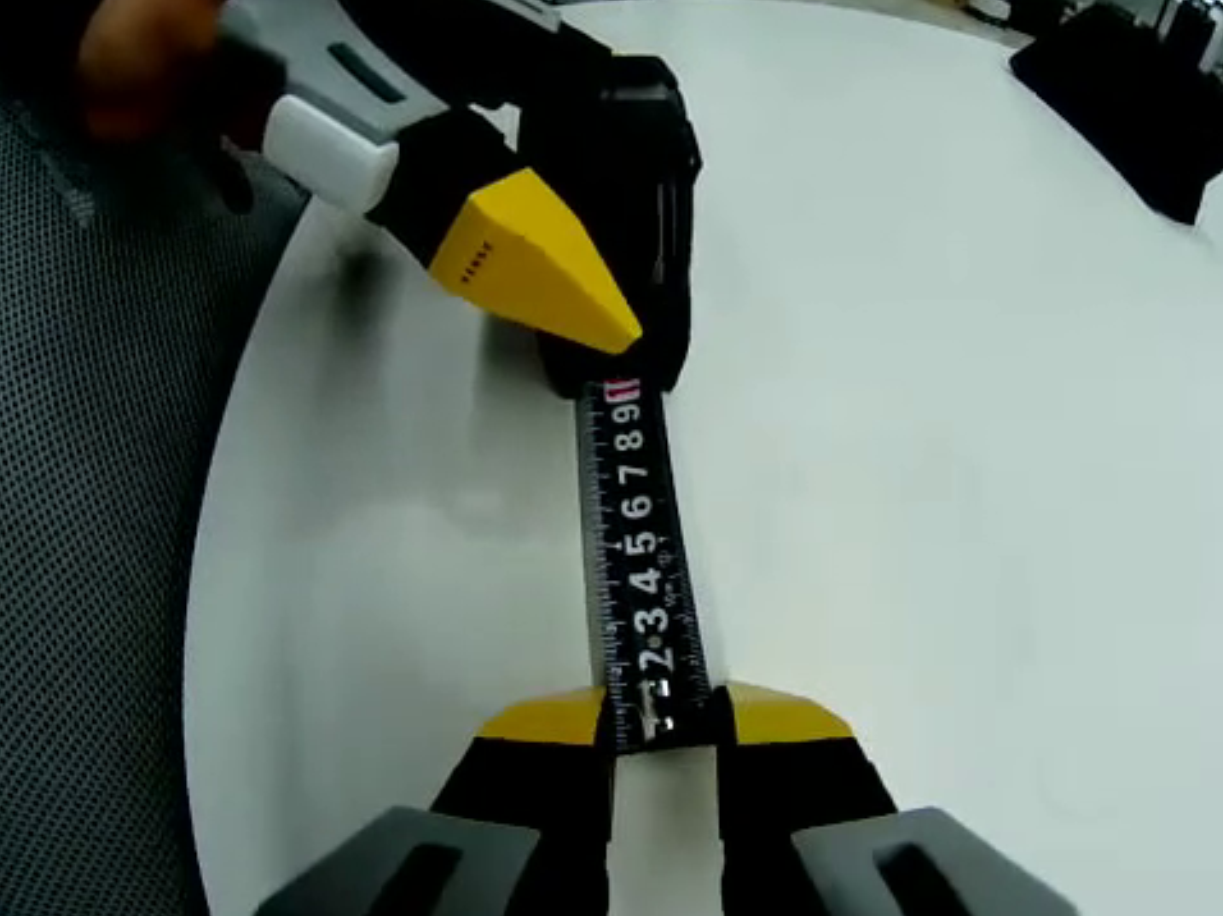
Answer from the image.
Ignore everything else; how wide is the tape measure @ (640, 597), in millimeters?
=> 25 mm
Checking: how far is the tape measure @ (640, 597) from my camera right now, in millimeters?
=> 128 mm
